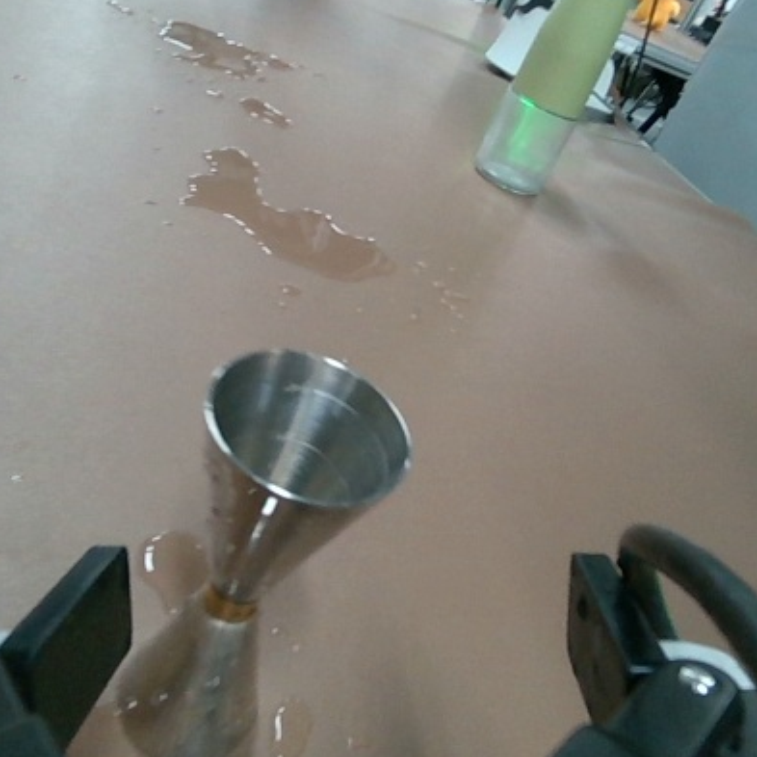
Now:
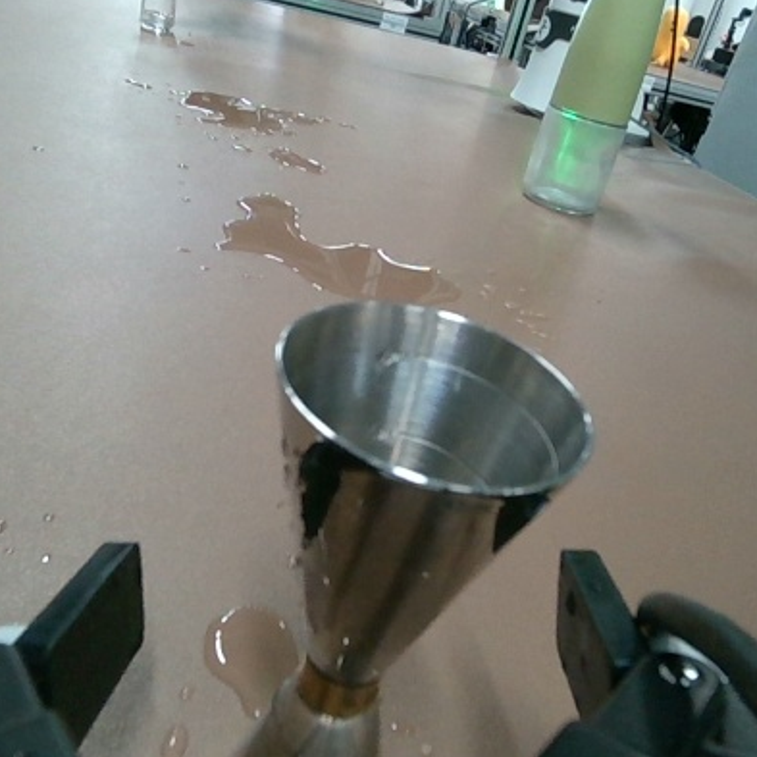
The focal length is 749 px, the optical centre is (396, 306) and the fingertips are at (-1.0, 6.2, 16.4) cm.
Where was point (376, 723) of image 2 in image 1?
[255, 628]
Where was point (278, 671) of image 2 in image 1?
[192, 581]
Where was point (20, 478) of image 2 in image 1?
out of view
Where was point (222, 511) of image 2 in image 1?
[162, 452]
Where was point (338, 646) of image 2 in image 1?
[232, 579]
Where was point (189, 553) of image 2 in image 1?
[133, 485]
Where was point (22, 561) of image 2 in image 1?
out of view
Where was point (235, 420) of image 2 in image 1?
[180, 373]
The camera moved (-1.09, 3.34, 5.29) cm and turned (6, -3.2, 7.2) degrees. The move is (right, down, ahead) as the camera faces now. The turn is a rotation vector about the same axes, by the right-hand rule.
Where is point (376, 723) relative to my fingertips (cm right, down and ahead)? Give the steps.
In image 1: (255, 628)
Lens distortion: small
With the camera's turn undone = (255, 628) rotated by (-6, 3.2, -7.2) degrees = (340, 736)
Disparity in x = 340 - 376 = -36 px
Pixels from centre = 340 - 396 = -56 px
Depth = (focal length · move right - pixels from centre · move ahead) / disparity = (749 · (-1.09) - (-56) · 5.29) / (-36) = (-816.41 - (-296.24)) / (-36) = -520.17 / (-36) = 14.4 cm
Right of the camera = (x - centre x) · depth / focal length = (376 - 396) · 14.4 / 749 = -0.4 cm
Down from the camera = (y - centre y) · depth / focal length = (723 - 306) · 14.4 / 749 = 8.0 cm
From the fingertips = (right, down, depth) - fingertips = (-0.4, 8.0, 14.4) - (-1.0, 6.2, 16.4) = (0.6, 1.8, -2.0) cm
Between the fingers? maybe
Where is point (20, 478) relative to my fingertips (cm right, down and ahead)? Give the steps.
In image 1: out of view, so can't triangulate
Depth by eye ≈ 23.1 cm
Right of the camera = (x - centre x) · depth / focal length = (20 - 396) · 23.1 / 749 = -11.6 cm
Down from the camera = (y - centre y) · depth / focal length = (478 - 306) · 23.1 / 749 = 5.3 cm
From the fingertips = (right, down, depth) - fingertips = (-11.6, 5.3, 23.1) - (-1.0, 6.2, 16.4) = (-10.6, -0.9, 6.7) cm
Between the fingers? no
